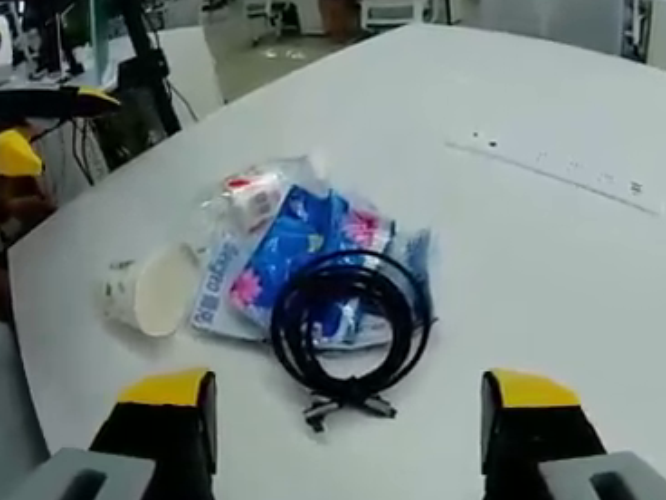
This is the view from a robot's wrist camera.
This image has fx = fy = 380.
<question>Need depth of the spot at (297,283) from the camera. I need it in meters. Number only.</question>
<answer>0.295</answer>
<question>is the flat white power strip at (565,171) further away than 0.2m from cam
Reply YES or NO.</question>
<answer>YES.</answer>
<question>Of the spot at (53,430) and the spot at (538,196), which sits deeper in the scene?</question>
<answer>spot at (538,196)</answer>
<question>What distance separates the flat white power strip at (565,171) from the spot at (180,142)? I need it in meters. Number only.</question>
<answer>0.606</answer>
